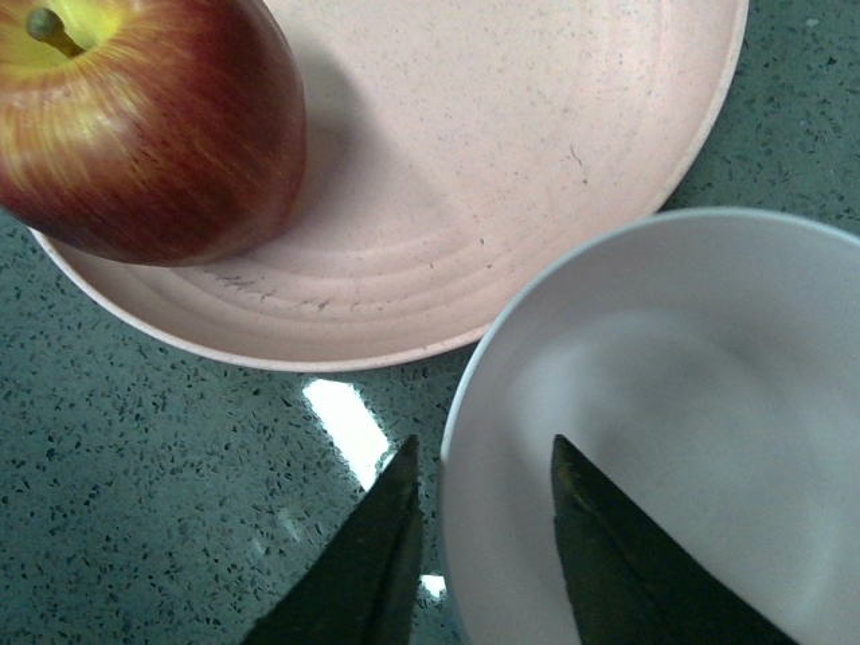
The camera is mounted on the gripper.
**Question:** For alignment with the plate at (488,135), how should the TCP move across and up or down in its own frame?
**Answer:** 1.0 centimetres to the right, 3.9 centimetres up

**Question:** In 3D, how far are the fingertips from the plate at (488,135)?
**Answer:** 10.8 centimetres

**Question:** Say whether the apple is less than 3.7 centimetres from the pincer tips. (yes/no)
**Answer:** no

